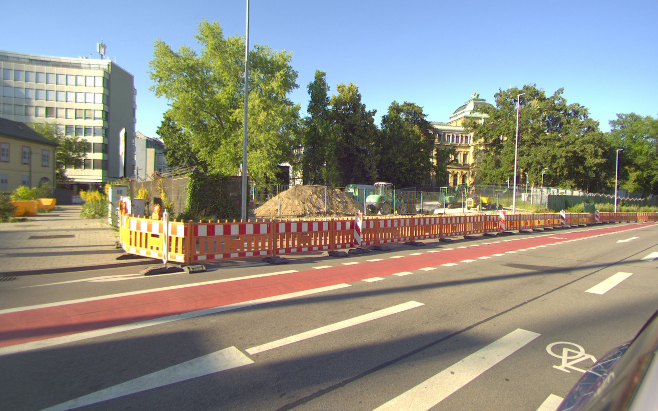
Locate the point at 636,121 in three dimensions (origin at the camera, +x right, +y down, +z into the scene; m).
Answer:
(68.48, -17.06, 74.71)

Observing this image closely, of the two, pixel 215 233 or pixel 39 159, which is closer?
pixel 215 233

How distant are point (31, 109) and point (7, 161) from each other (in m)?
26.0

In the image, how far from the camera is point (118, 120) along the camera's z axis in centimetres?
7340

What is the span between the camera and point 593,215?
31.2 metres

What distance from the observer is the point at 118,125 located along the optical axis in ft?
241

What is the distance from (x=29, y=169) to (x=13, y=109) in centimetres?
2798

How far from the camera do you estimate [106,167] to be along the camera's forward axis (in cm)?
7017

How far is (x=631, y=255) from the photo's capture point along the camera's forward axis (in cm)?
1029

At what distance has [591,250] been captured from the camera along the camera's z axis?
11.3 meters

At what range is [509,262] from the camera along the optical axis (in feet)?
29.6

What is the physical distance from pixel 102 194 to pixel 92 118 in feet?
189

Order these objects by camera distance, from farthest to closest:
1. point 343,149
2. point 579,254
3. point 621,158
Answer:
point 621,158 → point 343,149 → point 579,254

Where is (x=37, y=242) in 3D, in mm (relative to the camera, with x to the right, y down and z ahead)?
(-8809, 1210, 10447)

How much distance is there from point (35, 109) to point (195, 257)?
268 feet

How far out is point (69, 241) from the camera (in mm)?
10736

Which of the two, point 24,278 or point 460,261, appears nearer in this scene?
point 24,278

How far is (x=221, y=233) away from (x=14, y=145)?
192 ft

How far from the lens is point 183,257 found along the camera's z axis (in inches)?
320

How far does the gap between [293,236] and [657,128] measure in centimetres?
8629

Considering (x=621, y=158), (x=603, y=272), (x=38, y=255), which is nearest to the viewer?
(x=603, y=272)

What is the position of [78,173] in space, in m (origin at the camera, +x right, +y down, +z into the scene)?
(-49.14, -5.33, 68.08)

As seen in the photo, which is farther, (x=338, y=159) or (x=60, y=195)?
(x=338, y=159)
